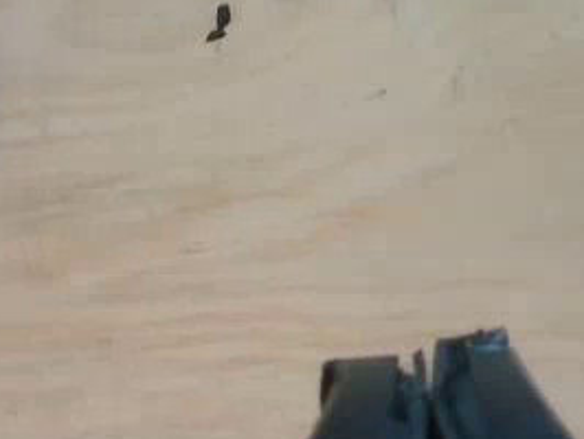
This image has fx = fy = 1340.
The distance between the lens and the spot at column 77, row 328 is 12.8 in.
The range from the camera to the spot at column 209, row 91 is 14.1 in.
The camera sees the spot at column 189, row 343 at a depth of 12.5 in.
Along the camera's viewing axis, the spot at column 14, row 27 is 15.1 in out.
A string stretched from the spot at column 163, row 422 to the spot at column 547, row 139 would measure 4.5 in.
